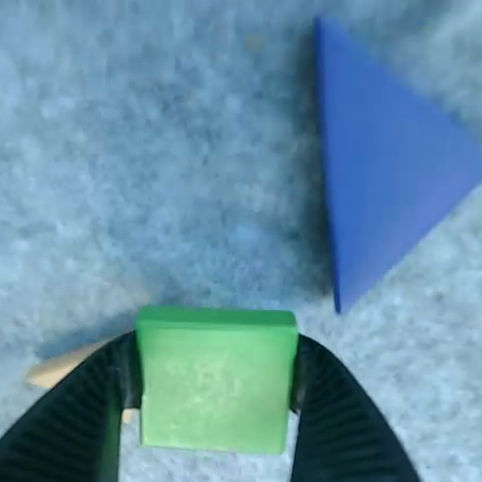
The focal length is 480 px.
Where along the depth axis is the small blue triangle, counting from the camera?
=> 10.3 centimetres
how wide the green square is?
=> 3.5 centimetres
Say the depth of the green square.
=> 11.2 centimetres
